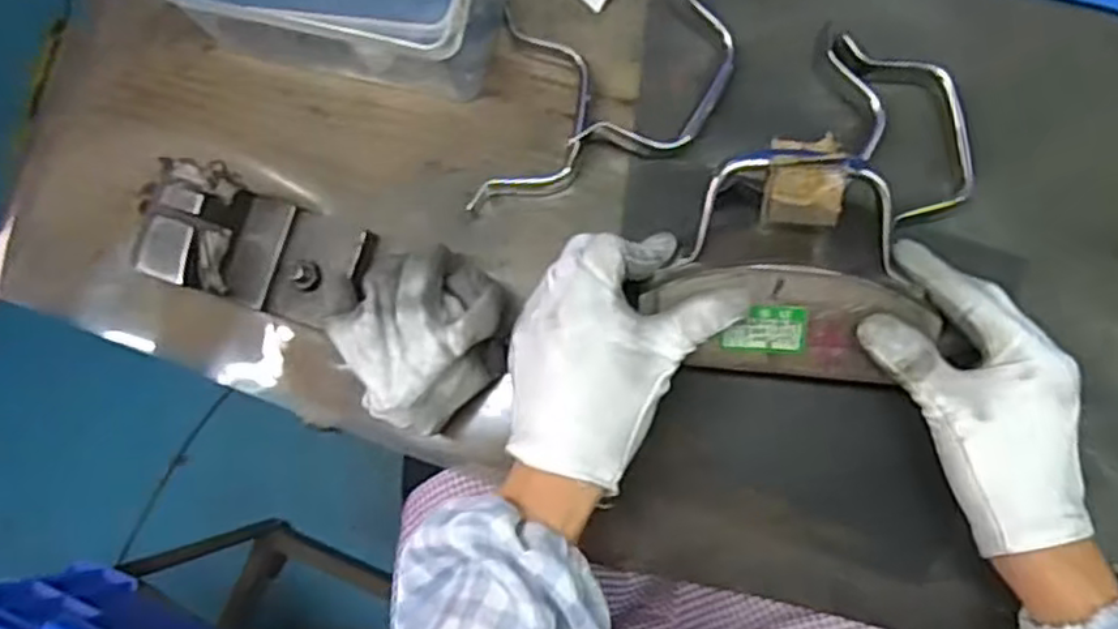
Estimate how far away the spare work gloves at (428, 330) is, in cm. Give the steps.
Edges: (363, 406), (492, 278)
Real size ≈ 9.8 cm
Apparent size = √((492 − 363)² + (406 − 278)²) = 182 px
Focal length ≈ 850 px
Depth = focal length × real size ÷ apparent size = 850 × 9.8 ÷ 182 = 45.8 cm
